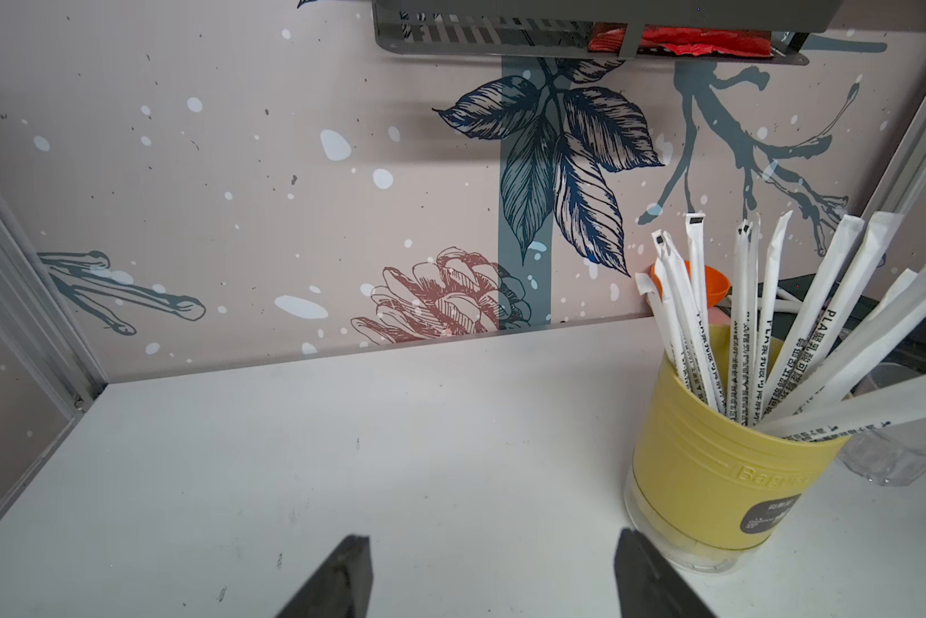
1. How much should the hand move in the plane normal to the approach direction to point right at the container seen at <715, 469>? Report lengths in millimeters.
141 mm right and 95 mm down
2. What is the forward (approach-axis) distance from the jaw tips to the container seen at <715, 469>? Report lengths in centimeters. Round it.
about 12 cm
